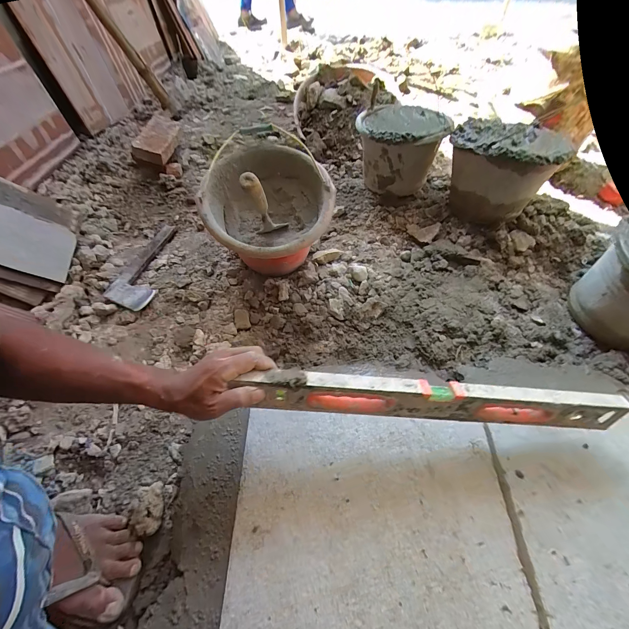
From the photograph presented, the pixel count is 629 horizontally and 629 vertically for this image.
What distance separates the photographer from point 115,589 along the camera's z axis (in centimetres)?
40.3

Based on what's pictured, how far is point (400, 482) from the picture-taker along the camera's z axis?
0.444 metres

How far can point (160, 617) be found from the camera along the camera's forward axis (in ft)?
1.210

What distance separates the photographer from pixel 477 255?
0.795 meters

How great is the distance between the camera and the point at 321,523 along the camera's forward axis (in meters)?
0.413

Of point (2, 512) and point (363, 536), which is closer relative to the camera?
point (2, 512)

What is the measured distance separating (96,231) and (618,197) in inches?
63.83

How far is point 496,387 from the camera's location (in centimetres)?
42.0

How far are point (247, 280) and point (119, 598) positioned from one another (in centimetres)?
59.4

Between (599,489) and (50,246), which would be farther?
(50,246)

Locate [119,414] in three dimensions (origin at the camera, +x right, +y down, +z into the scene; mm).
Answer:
(-371, 190, 551)

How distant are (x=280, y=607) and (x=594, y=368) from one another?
681 mm

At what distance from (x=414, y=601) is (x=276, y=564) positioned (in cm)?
18.1

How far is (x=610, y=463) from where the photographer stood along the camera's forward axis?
46.2 cm

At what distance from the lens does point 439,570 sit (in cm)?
38.6

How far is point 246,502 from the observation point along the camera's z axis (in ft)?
1.392

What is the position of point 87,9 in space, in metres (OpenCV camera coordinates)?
(-0.836, -1.124, 1.065)

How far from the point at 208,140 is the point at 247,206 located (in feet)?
2.101

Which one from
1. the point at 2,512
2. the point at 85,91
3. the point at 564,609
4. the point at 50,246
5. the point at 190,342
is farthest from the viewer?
the point at 85,91

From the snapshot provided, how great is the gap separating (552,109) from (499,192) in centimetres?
47.3

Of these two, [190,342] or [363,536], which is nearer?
[363,536]

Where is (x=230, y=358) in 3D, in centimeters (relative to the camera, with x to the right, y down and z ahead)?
(-10.8, 5.6, 37.2)

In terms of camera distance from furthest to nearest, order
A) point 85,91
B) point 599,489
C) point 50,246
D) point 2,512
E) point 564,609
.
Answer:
point 85,91 > point 50,246 > point 599,489 > point 564,609 > point 2,512
